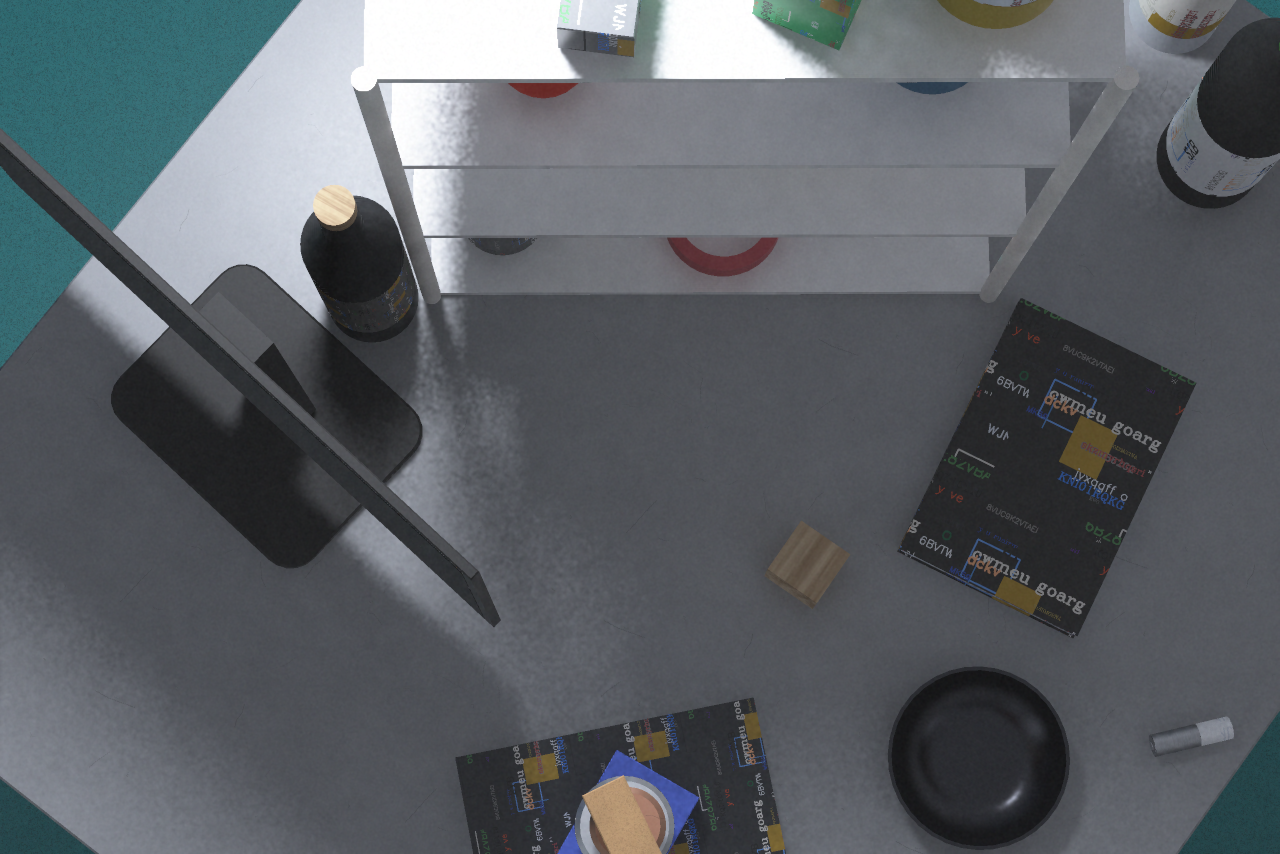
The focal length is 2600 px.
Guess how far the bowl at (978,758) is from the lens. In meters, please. About 2.09m
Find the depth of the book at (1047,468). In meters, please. About 2.11m
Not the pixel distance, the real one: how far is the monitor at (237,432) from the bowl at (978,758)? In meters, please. About 0.66m
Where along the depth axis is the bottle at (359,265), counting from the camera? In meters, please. About 1.94m
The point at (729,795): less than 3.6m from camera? Yep
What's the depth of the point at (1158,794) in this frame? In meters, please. About 2.09m
